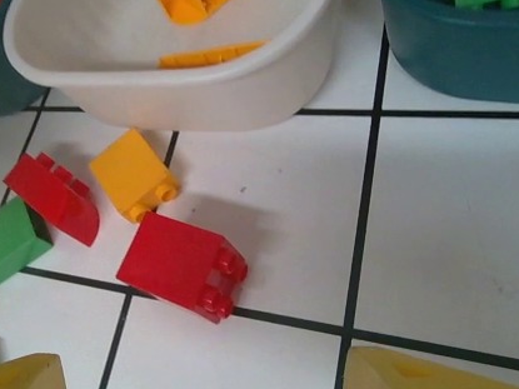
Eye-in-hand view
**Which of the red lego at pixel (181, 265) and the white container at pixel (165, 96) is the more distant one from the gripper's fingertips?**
the white container

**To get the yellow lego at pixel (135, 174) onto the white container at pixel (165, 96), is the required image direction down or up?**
up

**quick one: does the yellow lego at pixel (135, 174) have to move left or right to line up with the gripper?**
right

